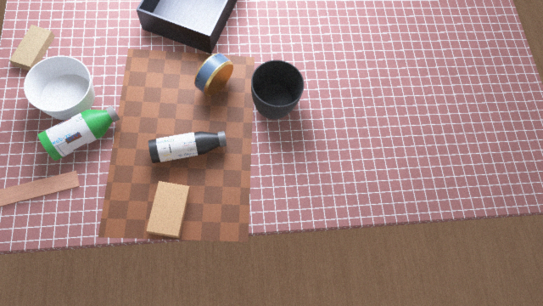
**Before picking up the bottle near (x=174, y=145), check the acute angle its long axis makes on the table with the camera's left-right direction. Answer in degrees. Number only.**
13

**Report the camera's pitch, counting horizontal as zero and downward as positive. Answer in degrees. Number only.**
69

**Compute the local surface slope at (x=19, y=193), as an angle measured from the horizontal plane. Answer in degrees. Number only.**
0

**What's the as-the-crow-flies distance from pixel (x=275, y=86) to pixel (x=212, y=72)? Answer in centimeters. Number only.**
15

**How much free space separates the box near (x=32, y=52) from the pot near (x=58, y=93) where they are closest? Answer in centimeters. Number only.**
4

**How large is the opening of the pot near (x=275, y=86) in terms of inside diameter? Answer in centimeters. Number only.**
10

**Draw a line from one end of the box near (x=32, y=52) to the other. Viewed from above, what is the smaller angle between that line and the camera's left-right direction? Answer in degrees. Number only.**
74

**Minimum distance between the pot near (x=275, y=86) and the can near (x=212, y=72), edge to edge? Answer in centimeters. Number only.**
5

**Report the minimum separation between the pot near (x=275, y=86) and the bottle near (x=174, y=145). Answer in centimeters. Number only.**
8

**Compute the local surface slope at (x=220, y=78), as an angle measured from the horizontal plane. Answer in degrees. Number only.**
90

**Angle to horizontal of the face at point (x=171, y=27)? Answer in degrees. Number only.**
90

